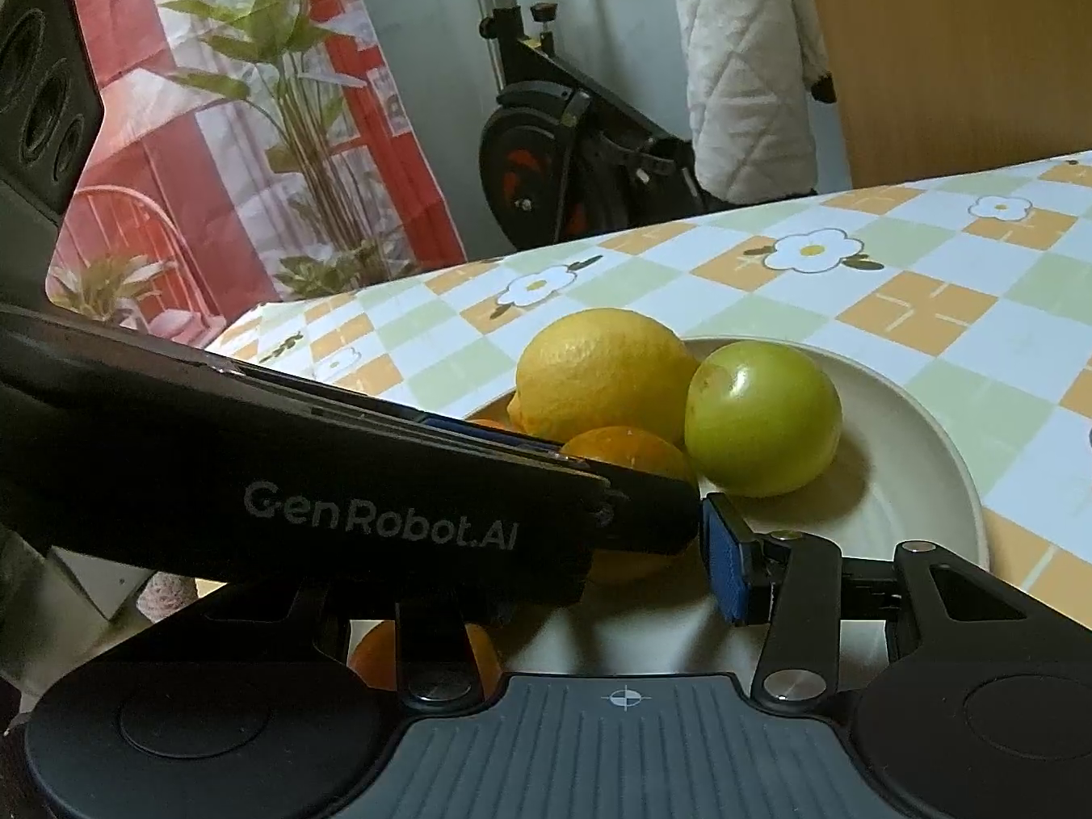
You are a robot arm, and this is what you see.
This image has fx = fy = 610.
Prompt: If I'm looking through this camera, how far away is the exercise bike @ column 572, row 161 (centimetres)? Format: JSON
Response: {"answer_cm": 120.0}

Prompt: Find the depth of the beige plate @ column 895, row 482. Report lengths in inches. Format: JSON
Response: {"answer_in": 6.0}

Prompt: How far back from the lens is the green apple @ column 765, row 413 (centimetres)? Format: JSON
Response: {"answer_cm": 15.8}

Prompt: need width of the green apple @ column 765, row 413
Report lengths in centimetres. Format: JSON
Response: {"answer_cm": 4.5}

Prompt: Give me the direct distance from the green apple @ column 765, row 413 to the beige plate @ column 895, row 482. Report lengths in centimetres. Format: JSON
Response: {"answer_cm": 4.3}

